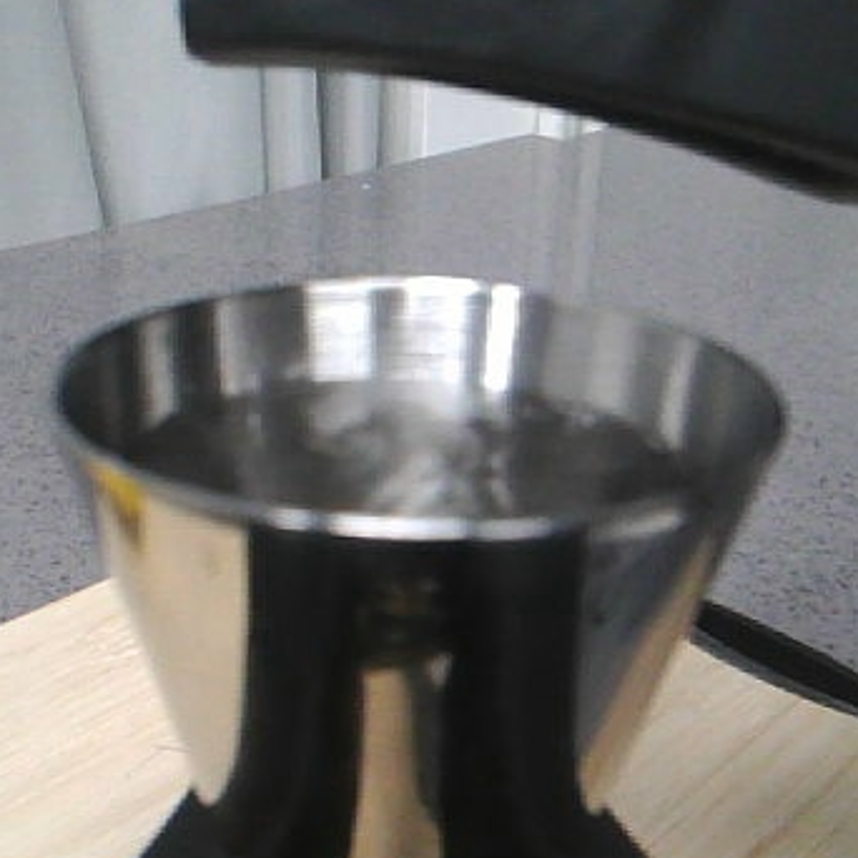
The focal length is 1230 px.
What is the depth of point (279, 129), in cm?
74.6
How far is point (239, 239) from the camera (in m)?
0.67
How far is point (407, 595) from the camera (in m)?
0.06
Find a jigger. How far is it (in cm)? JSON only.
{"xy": [332, 635], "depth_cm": 6.6}
